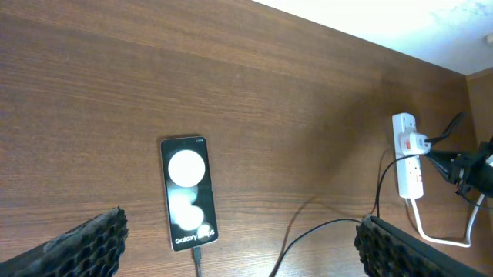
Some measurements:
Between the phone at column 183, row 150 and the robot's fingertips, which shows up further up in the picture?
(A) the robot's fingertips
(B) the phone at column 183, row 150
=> B
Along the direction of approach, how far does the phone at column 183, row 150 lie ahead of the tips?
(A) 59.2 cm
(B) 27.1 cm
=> B
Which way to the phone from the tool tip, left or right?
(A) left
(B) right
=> A
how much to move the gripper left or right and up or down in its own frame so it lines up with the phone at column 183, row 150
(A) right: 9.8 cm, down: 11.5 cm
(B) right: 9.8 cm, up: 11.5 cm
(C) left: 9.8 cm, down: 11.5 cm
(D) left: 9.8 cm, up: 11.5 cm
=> C
